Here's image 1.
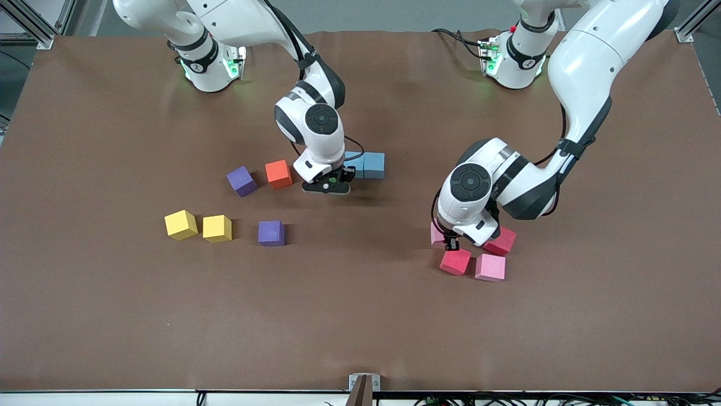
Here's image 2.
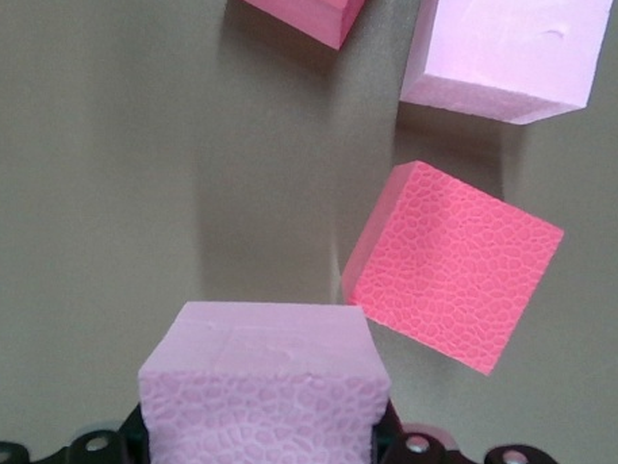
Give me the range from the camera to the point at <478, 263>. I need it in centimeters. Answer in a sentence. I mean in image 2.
Seen from the camera, the point at <478, 263> lies at a depth of 19.1 centimeters.
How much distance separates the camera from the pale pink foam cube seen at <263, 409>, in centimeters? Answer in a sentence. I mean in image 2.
The z-distance from the camera to the pale pink foam cube seen at <263, 409> is 12.6 centimeters.
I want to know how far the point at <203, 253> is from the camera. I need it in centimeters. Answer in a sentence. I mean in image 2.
In camera coordinates, the point at <203, 253> has a depth of 25.5 centimeters.
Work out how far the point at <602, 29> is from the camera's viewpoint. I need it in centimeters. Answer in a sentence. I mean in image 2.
The distance from the camera to the point at <602, 29> is 18.5 centimeters.
